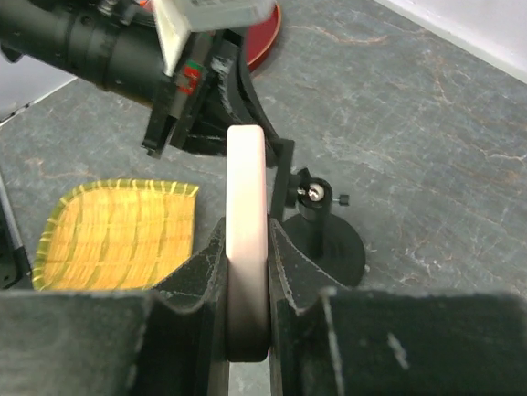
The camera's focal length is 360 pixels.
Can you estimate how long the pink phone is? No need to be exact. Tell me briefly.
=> Around 3 inches long.
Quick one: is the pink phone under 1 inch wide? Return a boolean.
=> True
